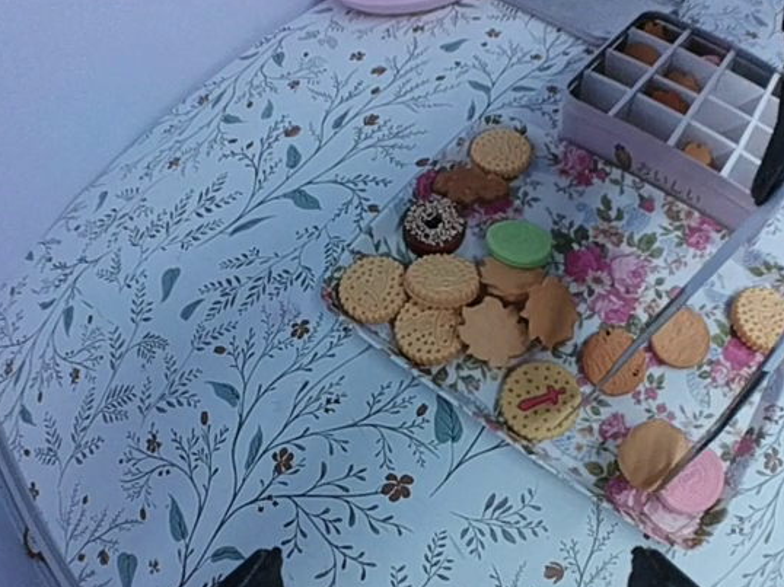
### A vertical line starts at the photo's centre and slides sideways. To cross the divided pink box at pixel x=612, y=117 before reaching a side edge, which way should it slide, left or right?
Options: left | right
right

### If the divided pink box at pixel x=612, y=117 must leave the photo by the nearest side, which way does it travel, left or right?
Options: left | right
right

